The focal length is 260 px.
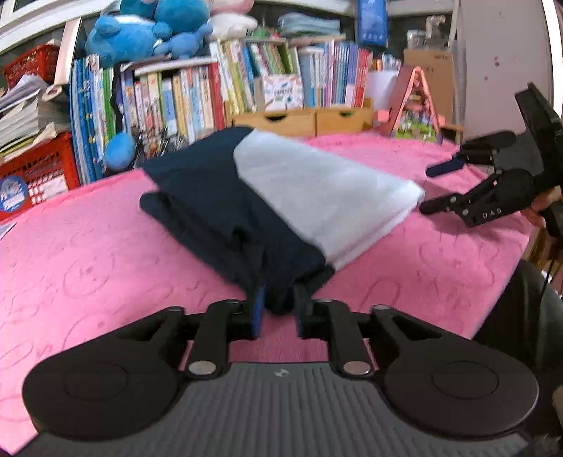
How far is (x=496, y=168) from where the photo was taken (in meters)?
0.223

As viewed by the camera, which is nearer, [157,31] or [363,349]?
[363,349]

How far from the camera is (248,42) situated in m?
0.565

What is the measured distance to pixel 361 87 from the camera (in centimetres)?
75.3

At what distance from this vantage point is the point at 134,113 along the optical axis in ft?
1.542

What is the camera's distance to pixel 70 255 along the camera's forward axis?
24.6 centimetres

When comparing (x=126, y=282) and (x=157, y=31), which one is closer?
(x=126, y=282)

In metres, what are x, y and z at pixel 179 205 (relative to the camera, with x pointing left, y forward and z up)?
(0.097, 0.238, 0.021)

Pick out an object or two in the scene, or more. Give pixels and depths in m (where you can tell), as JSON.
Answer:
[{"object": "pink towel", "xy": [88, 253], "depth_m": 0.250}, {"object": "garment", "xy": [282, 197]}, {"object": "bookshelf", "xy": [218, 95], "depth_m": 0.541}, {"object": "red basket", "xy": [39, 165]}]

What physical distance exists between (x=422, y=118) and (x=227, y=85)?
0.549 meters

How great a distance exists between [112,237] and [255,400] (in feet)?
1.028

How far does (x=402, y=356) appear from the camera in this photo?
2.29 inches

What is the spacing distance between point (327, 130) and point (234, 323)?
2.339 ft

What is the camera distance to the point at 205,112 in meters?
0.566

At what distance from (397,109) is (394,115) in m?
0.023

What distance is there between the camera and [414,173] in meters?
0.451

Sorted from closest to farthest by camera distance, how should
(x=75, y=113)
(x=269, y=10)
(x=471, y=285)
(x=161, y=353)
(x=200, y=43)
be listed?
(x=161, y=353)
(x=471, y=285)
(x=75, y=113)
(x=200, y=43)
(x=269, y=10)

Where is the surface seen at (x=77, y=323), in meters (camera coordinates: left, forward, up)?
(0.172, 0.161, -0.082)
